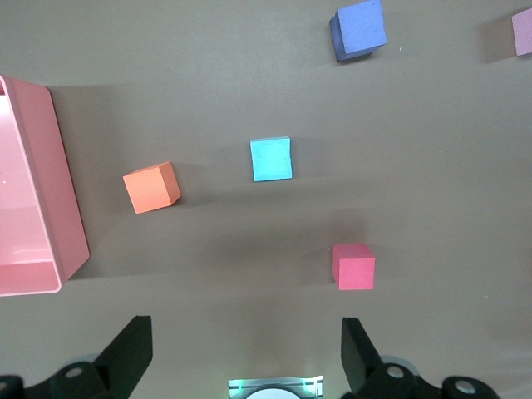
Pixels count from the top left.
In the camera's view, shifting the gripper which way, left or right, would widen the sideways gap to the orange cube seen at 152,186?
[A] right
[B] left
Answer: A
From the camera's view, which side of the gripper, left or right, is the same side the orange cube seen at 152,186 is on?
[A] left
[B] right
Answer: A
To drag the blue block seen at 357,24 away from the centre of the photo, which way should it be pulled, left or right?
[A] right
[B] left
Answer: A
If the blue block seen at 357,24 were shoved to the right across the picture, would it head toward the middle or the edge?
[A] the edge
[B] the middle
Answer: A
